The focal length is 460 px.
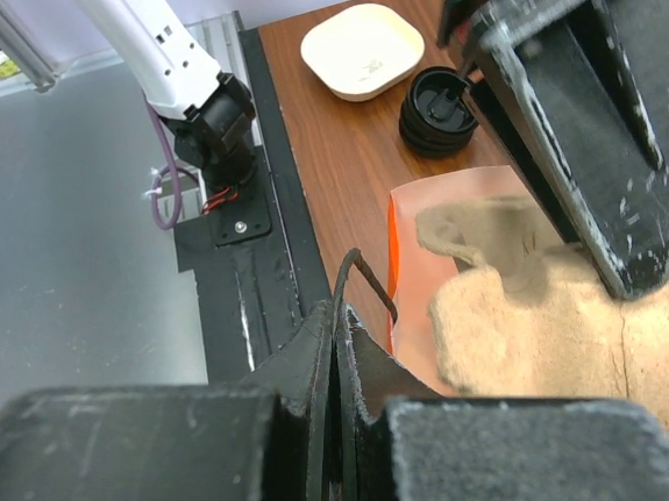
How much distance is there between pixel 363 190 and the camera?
1.802 feet

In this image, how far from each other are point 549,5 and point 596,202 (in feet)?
0.163

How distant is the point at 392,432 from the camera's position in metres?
0.033

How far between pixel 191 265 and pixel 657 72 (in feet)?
1.602

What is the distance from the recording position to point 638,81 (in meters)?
0.109

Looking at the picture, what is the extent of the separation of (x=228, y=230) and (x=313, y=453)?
0.504 m

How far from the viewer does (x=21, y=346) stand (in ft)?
1.672

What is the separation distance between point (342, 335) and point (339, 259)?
1.327 ft

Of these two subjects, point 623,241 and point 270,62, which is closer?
point 623,241

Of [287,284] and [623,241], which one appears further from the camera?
[287,284]

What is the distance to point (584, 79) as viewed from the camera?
0.112 m

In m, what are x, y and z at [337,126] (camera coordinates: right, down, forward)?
(0.005, -0.161, 0.595)

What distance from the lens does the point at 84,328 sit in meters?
0.510

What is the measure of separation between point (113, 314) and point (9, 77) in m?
0.464

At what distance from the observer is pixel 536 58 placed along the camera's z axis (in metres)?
0.109

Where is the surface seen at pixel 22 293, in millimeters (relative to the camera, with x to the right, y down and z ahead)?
(-369, 51, 539)

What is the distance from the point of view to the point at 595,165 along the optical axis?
11.5cm

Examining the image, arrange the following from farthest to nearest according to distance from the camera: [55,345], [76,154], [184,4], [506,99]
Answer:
[184,4]
[76,154]
[55,345]
[506,99]

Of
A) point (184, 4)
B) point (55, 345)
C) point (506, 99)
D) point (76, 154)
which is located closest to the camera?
point (506, 99)

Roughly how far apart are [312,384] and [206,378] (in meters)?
0.424

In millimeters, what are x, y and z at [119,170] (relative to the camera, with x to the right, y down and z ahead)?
(-282, -105, 600)

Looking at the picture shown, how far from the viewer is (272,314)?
49.5 centimetres

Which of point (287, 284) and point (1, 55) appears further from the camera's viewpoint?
point (1, 55)
